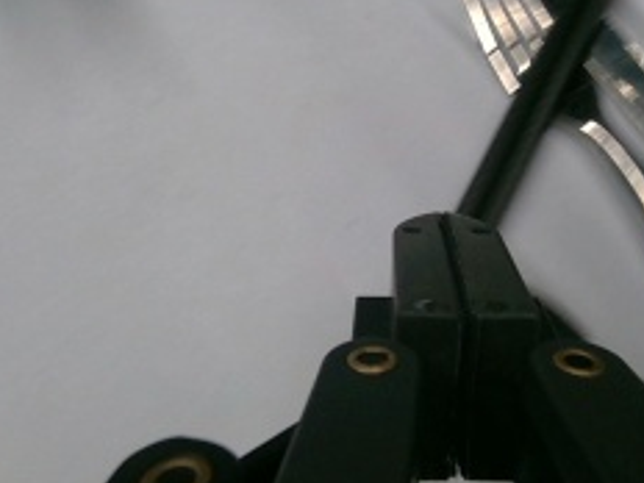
Which sits closer to the camera, the black chopsticks seen at (542, 92) or the spot at pixel (204, 20), in this frame?

The black chopsticks seen at (542, 92).

From this vantage point, how far off is the spot at pixel (281, 209)?

16.2 centimetres.

Tell me the distance from the viewpoint to the spot at pixel (106, 342).

15.5 centimetres.

The spot at pixel (259, 81) is how far from the camera?

18.2 centimetres.

Distance of the spot at pixel (512, 414) from the lens?

7.3 centimetres.

In this picture, how far from the camera is the spot at pixel (298, 109)?

17.6 centimetres.

Now find how far the spot at pixel (106, 342) is from the black chopsticks seen at (542, 92).

13.1 centimetres.

What's the depth of the spot at pixel (589, 473) in this frame?

5.2 centimetres.

